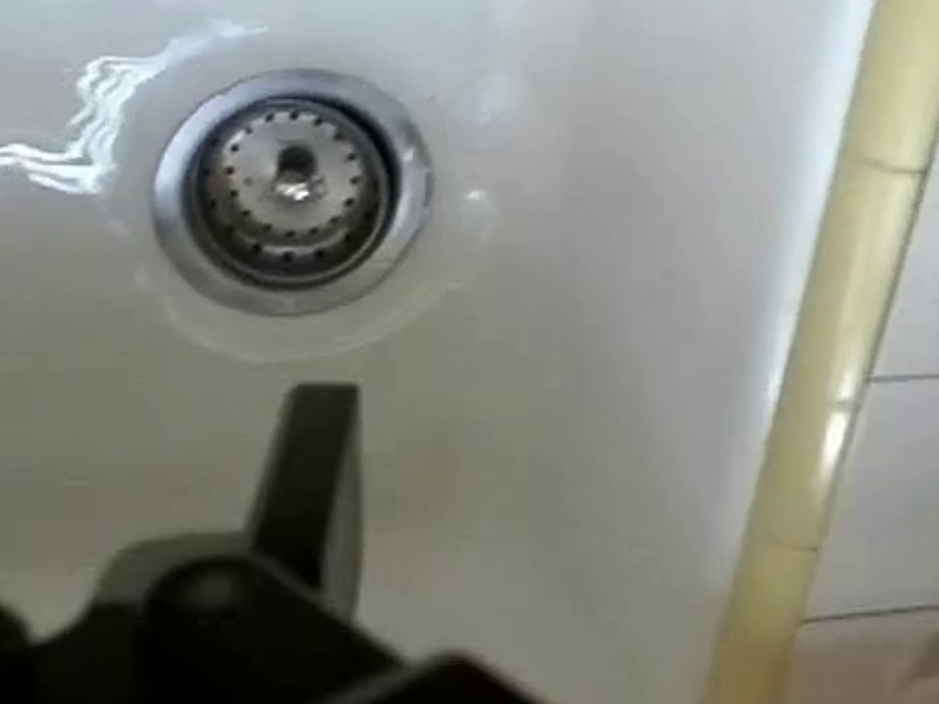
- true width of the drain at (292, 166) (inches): 4.3
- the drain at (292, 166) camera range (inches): 23.9
